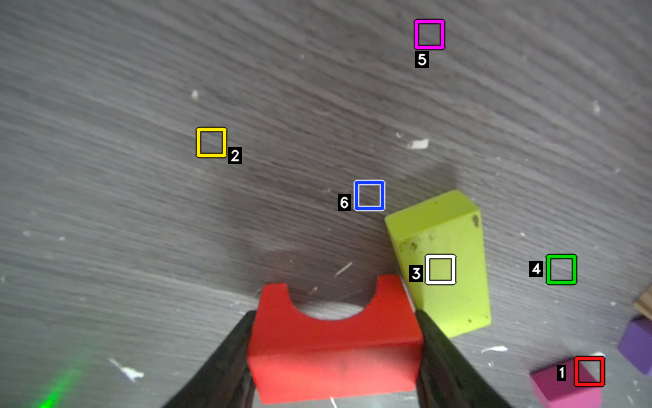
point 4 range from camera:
4 in
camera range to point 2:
3 in
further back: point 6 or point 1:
Point 1
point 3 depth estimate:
3 in
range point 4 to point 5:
5 in
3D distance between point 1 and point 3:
6 in
